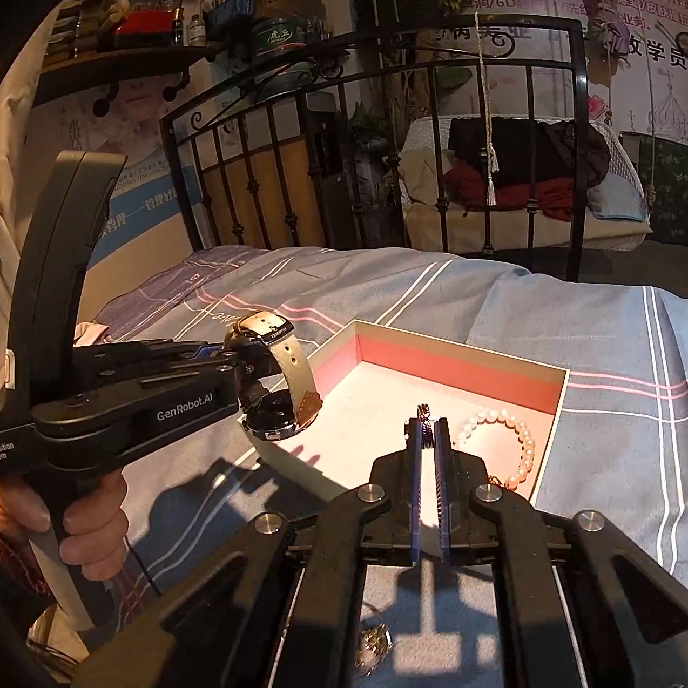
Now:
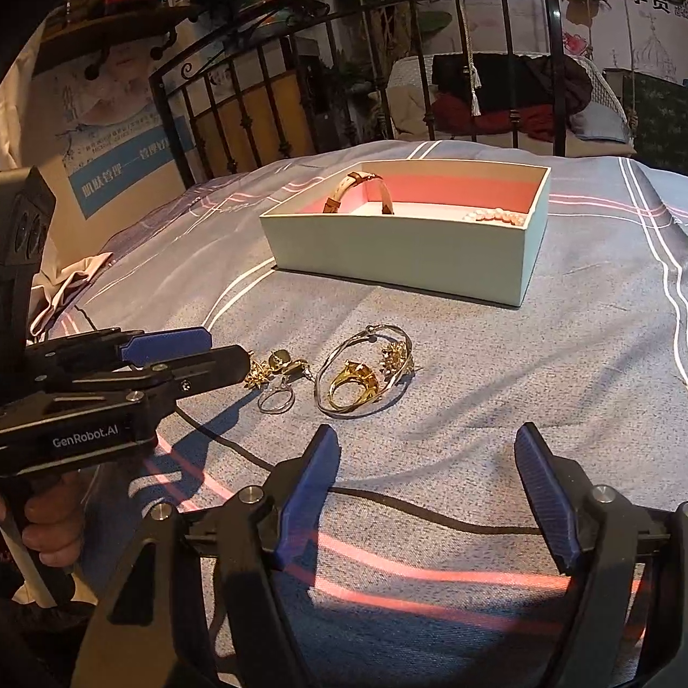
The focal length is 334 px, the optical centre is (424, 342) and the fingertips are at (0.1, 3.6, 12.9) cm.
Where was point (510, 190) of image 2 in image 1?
[521, 388]
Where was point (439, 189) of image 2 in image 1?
[442, 371]
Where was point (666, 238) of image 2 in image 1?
[680, 445]
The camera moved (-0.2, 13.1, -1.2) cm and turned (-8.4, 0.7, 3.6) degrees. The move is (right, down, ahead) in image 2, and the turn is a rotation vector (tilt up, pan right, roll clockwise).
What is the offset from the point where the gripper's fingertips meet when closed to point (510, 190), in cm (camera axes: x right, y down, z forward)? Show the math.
Match in image 1: (521, 388)
Lens distortion: too large to triangulate
Depth by eye ≈ 27.6 cm
Right of the camera ≈ 7.9 cm
Down from the camera ≈ -13.9 cm
From the fingertips = (right, down, depth) - fingertips = (7.9, -13.9, 27.6) - (0.1, 3.6, 12.9) = (7.8, -17.5, 14.7) cm
Between the fingers? no
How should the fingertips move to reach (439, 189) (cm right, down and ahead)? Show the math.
Match in image 1: (442, 371)
Lens distortion: too large to triangulate
Depth by eye ≈ 30.5 cm
Right of the camera ≈ 1.5 cm
Down from the camera ≈ -15.1 cm
From the fingertips = (right, down, depth) - fingertips = (1.5, -15.1, 30.5) - (0.1, 3.6, 12.9) = (1.4, -18.7, 17.6) cm
Between the fingers? no
